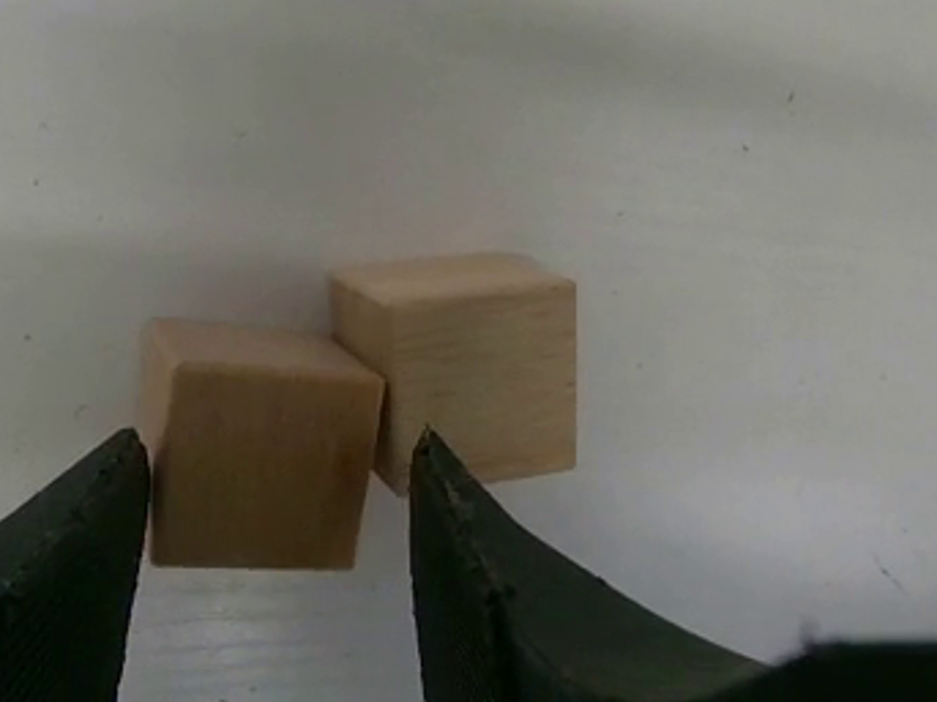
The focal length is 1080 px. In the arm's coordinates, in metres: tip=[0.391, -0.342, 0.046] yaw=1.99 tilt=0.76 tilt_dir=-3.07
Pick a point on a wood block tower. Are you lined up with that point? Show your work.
Wood block tower: pixel (457, 364)
Where the gripper would land if it went straight down: (270, 446)
Gap right in the image ≈ 0.027 m
Gap up in the image ≈ 0.010 m
Image right, in the arm's axes = (cos(yaw), sin(yaw)) = (cos(1.99), sin(1.99)) = (-0.407, 0.913)
Image up, in the arm's axes = (-sin(yaw), cos(yaw)) = (-0.913, -0.407)
Move = gap right × image right + gap up × image up = 0.027 × (-0.407, 0.913) + 0.010 × (-0.913, -0.407) = (-0.020, 0.021) m
Target = tip + move = (0.391, -0.342) + (-0.020, 0.021) = (0.371, -0.321) m
Length of the move = √((-0.020)² + 0.021²) = 0.029 m
Lined up (within 0.02 m)? 0.029 ≥ 0.02, so no
